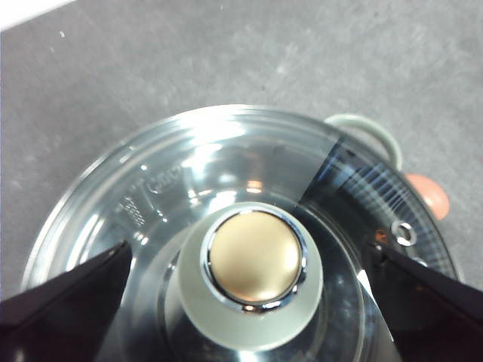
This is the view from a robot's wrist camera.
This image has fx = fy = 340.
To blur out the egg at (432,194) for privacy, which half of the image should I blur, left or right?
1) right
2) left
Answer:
1) right
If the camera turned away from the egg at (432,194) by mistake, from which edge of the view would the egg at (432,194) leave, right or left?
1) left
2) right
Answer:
2) right
